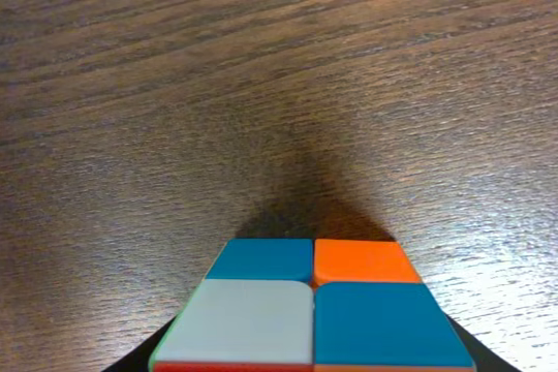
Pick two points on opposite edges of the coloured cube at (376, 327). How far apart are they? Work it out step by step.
Physical size ≈ 2.6 cm
Endpoints: (314, 327), (451, 327)
Size in pixels = 451 - 314 = 137 px
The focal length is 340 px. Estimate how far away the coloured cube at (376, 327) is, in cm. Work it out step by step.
Depth = focal length · physical size / size in pixels = 340 · 2.6 / 137 = 6.5 cm
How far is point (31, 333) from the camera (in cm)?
10.9
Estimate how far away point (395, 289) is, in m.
0.074
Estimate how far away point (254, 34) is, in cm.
8.7
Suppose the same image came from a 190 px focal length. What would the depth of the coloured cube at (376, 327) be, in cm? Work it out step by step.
Depth = focal length · physical size / size in pixels = 190 · 2.6 / 137 = 3.6 cm
